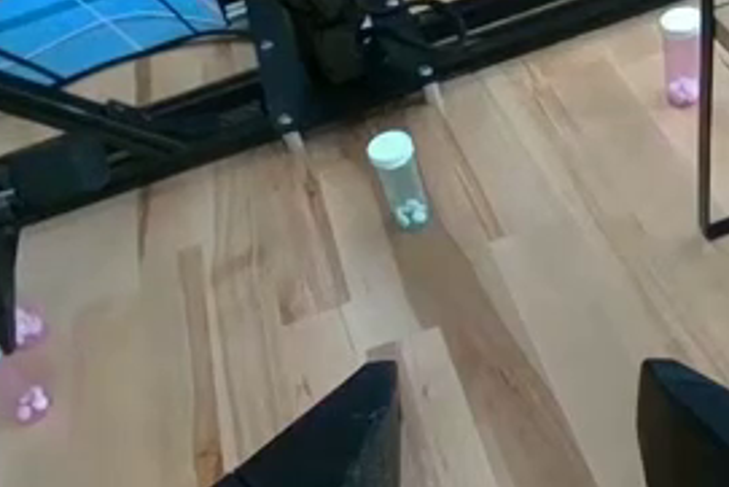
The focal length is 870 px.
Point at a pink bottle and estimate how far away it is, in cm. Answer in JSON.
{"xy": [676, 39], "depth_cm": 54.3}
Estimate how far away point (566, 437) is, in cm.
42.4
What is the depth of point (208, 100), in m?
0.657
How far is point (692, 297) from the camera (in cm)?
46.6
